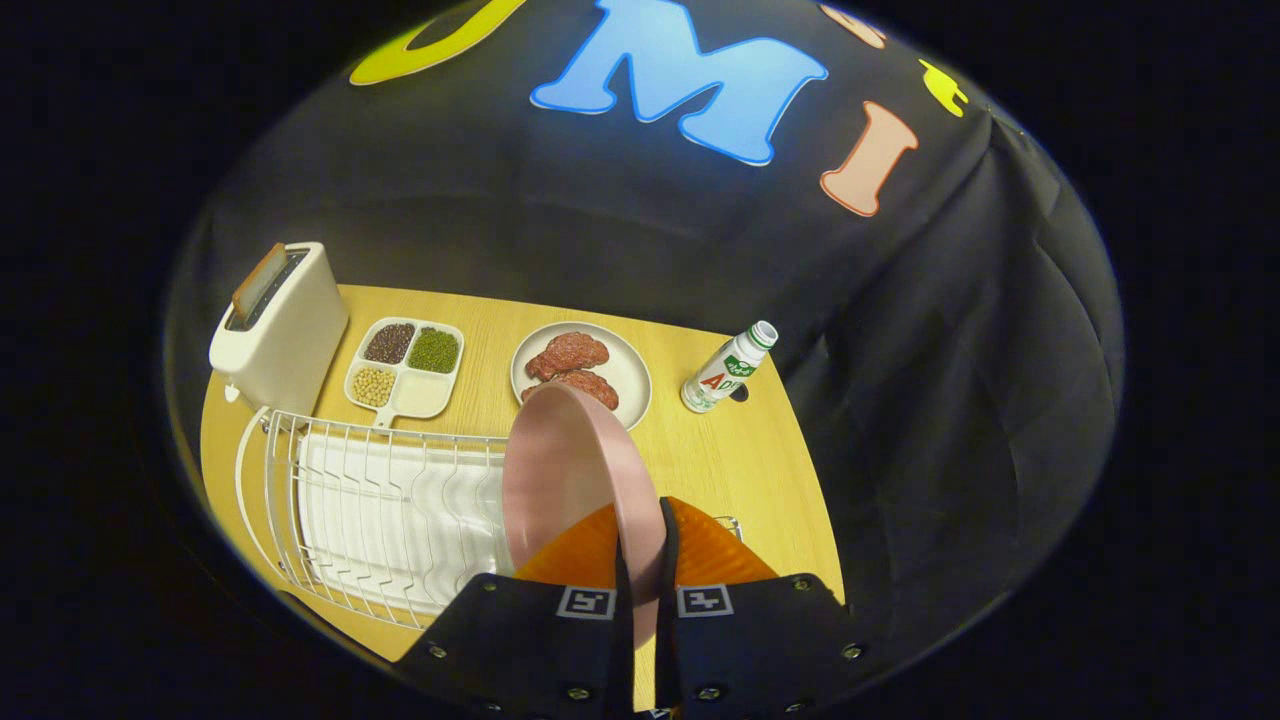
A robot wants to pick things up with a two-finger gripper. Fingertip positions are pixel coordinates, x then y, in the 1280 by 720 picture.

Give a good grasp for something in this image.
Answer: [[734, 326], [770, 362]]

